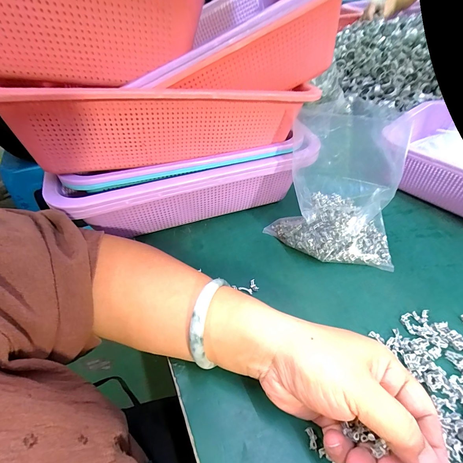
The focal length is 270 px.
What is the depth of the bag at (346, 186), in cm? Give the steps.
Endpoints: (345, 109), (324, 262)
Actual size ≈ 17.9 cm
Size in pixels = √((345 - 324)² + (262 - 109)²) = 154 px
Depth = focal length × actual size / size in pixels = 270 × 17.9 / 154 = 31.4 cm
